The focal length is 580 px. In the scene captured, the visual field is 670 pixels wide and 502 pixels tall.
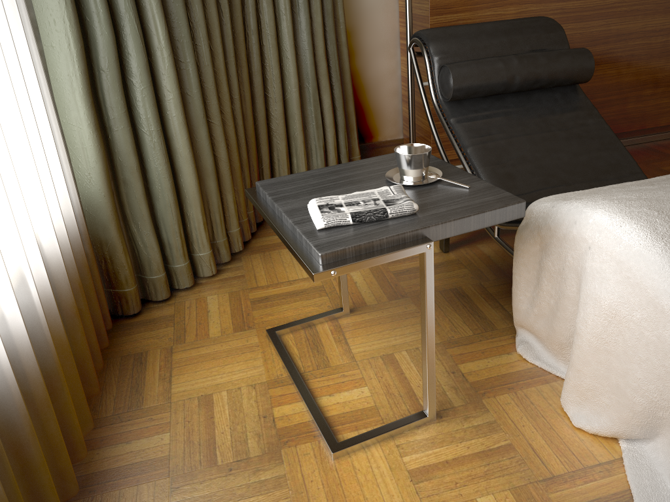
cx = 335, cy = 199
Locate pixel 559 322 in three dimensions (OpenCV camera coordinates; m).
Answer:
(0.57, 0.32, 1.48)

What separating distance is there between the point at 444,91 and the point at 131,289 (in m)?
1.27

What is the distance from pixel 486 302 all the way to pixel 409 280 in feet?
0.93

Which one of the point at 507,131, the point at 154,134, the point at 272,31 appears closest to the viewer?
the point at 154,134

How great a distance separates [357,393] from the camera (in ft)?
5.03

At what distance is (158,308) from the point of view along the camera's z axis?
2003 millimetres

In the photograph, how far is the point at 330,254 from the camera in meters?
1.18

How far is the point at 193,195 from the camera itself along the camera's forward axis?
6.67 feet

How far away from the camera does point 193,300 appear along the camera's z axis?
2037 millimetres

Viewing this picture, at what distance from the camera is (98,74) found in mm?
1728

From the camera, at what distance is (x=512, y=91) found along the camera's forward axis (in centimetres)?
207

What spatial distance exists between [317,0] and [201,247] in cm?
123

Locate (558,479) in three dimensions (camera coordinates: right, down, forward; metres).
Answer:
(0.48, 0.60, 1.24)

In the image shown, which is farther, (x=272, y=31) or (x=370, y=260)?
(x=272, y=31)

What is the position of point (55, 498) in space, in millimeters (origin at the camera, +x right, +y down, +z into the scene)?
(-546, 587, 1132)

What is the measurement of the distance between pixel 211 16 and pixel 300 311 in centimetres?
109

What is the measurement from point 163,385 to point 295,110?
138 cm

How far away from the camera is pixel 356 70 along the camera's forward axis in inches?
123

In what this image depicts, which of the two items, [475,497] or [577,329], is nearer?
[475,497]

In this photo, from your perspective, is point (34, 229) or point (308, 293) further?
point (308, 293)

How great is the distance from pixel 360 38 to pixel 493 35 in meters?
1.04

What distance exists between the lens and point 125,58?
1782mm

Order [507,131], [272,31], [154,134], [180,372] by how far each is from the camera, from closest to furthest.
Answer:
[180,372], [154,134], [507,131], [272,31]
